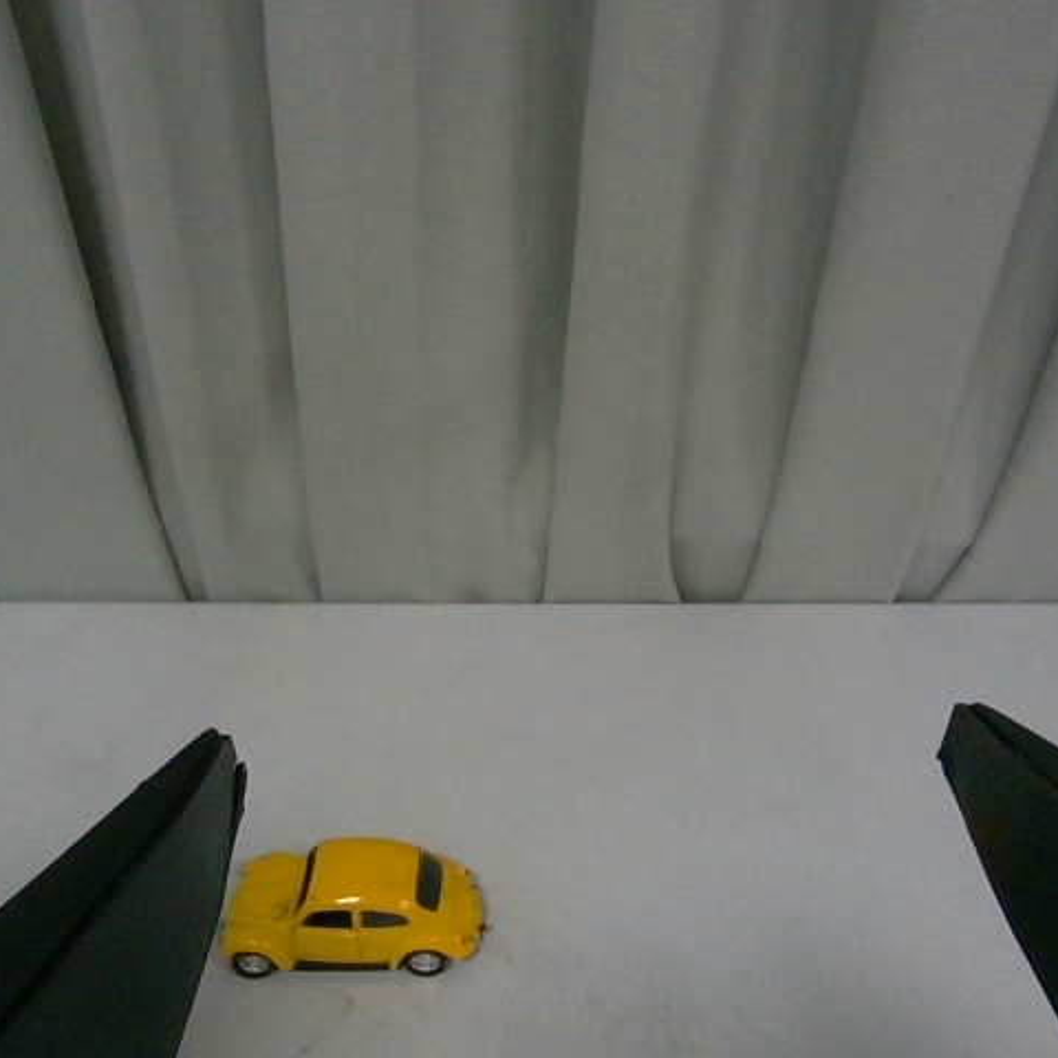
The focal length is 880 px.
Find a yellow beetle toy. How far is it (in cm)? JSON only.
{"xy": [353, 907], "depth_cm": 33.0}
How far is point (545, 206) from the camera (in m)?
0.416
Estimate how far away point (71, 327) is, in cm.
45.1
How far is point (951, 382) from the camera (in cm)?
44.3
